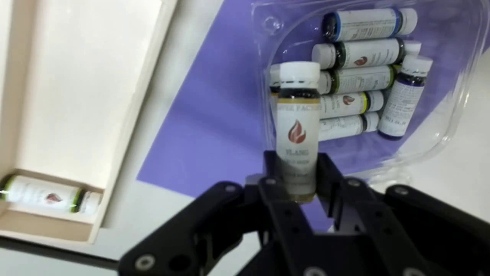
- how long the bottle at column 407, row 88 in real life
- The longest side of the bottle at column 407, row 88 is approximately 8 cm.
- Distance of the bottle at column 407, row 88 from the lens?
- Along the camera's viewing axis, the bottle at column 407, row 88 is 25 cm out.
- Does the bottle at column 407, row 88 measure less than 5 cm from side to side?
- yes
